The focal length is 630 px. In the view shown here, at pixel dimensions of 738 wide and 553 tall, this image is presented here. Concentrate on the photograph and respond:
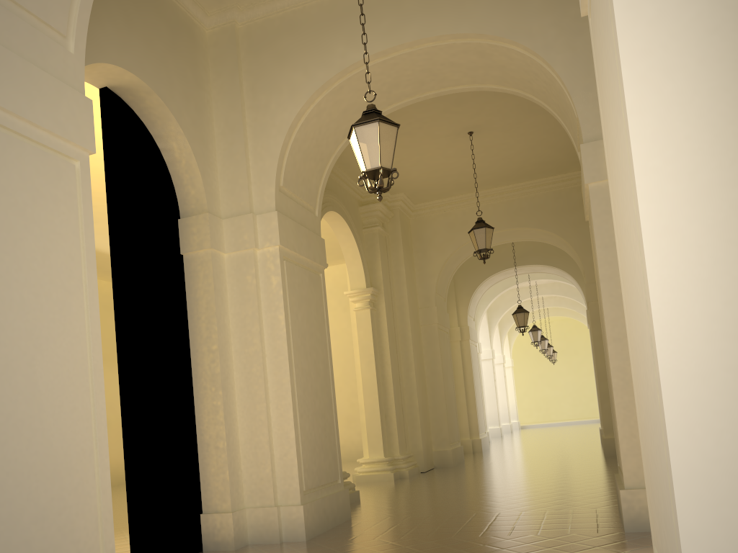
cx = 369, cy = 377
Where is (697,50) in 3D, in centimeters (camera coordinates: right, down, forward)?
(112, -112, 216)

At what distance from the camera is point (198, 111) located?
25.1 ft

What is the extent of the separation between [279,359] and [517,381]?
35.2 m

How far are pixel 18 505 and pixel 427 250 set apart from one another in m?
13.2

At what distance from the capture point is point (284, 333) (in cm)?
766

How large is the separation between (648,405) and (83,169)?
13.9 ft

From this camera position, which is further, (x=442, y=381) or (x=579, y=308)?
(x=579, y=308)

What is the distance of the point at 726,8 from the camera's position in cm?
213

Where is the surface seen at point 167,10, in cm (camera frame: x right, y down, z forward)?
(-232, -422, 726)

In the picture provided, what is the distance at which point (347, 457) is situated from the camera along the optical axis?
835 inches

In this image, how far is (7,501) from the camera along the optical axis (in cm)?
381

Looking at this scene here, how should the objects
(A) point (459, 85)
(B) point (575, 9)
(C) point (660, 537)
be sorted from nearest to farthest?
(C) point (660, 537) < (B) point (575, 9) < (A) point (459, 85)

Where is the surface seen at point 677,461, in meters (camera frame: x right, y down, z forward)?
(1.04, 0.29, 2.14)

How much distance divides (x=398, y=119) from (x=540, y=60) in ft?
15.4

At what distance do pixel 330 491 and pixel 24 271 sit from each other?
5108 millimetres

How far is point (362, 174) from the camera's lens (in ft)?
18.2

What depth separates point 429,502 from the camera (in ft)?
31.9

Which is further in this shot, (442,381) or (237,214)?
(442,381)

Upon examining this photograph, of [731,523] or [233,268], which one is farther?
[233,268]

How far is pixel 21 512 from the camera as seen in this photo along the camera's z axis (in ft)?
12.8

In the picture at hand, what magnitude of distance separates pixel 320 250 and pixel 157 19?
3331 millimetres

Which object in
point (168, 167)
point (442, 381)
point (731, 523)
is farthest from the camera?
point (442, 381)

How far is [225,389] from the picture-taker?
24.7ft
